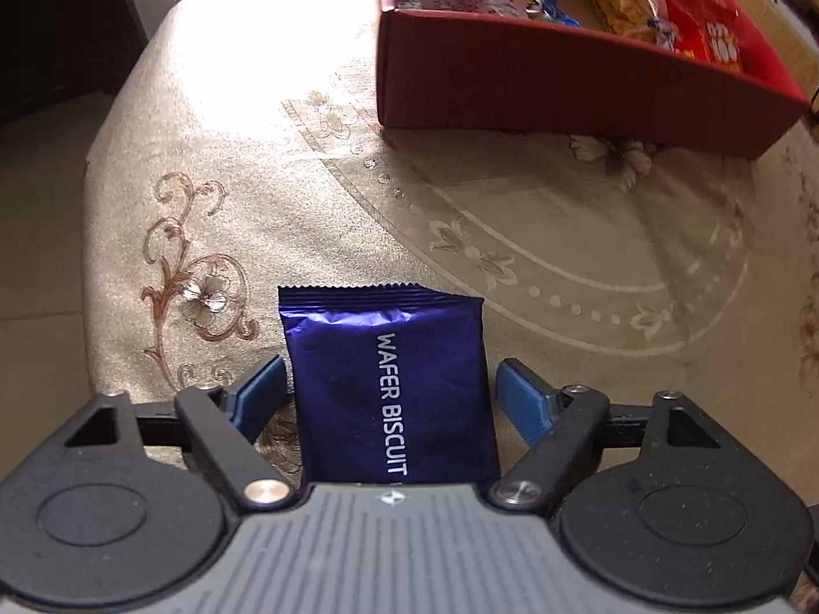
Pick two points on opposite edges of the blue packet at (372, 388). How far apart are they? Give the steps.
True size ~ 6.7 cm
Edges: (294, 390), (488, 386)
Apparent size = sqrt((488 - 294)**2 + (390 - 386)**2) = 194 px
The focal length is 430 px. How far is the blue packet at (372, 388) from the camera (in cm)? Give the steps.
Distance = focal length * true size / apparent size = 430 * 6.7 / 194 = 14.9 cm
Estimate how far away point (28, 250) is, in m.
0.42
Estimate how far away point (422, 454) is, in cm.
13.3
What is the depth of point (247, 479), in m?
0.06
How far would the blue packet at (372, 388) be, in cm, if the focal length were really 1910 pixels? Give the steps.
Distance = focal length * true size / apparent size = 1910 * 6.7 / 194 = 66.0 cm
